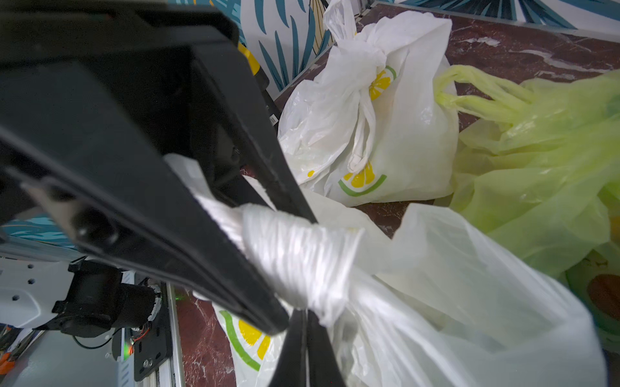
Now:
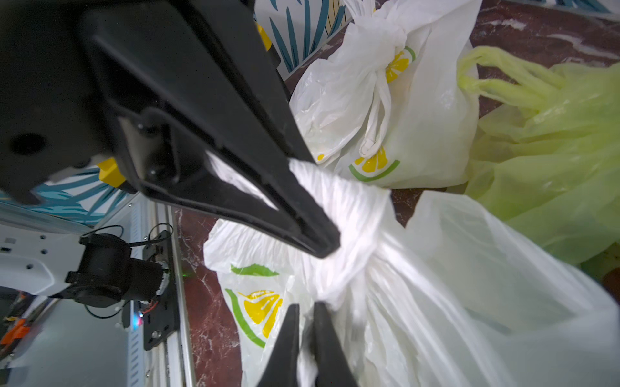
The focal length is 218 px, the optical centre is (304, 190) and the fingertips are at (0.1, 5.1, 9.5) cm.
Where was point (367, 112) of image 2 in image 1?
[353, 129]
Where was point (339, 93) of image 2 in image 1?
[325, 112]
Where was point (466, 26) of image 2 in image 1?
[440, 47]
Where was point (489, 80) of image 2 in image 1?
[465, 97]
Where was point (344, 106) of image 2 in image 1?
[330, 124]
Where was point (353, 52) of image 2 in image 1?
[337, 73]
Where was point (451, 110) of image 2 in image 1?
[431, 126]
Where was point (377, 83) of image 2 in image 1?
[360, 101]
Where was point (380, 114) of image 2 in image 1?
[365, 130]
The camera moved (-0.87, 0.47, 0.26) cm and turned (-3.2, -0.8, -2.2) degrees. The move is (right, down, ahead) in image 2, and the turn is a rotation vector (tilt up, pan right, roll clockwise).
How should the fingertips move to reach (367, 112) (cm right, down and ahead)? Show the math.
In image 1: (353, 129)
Lens distortion: small
Without the rotation = (353, 129) rotated by (3.2, 0.8, 2.2) degrees = (360, 117)
Parallax in x = 360 - 367 = -7 px, too small to triangulate
Depth by eye ≈ 27.3 cm
Right of the camera ≈ 7.9 cm
Down from the camera ≈ -9.1 cm
Offset = (right, down, depth) - fingertips = (7.9, -9.1, 27.3) - (0.1, 5.1, 9.5) = (7.8, -14.2, 17.8) cm
Between the fingers? no
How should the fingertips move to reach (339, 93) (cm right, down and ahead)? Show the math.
In image 1: (325, 112)
Lens distortion: small
Without the rotation = (325, 112) rotated by (3.2, 0.8, 2.2) degrees = (332, 99)
Parallax in x = 332 - 339 = -7 px, too small to triangulate
Depth by eye ≈ 26.1 cm
Right of the camera ≈ 4.1 cm
Down from the camera ≈ -10.8 cm
Offset = (right, down, depth) - fingertips = (4.1, -10.8, 26.1) - (0.1, 5.1, 9.5) = (4.0, -15.9, 16.6) cm
Between the fingers? no
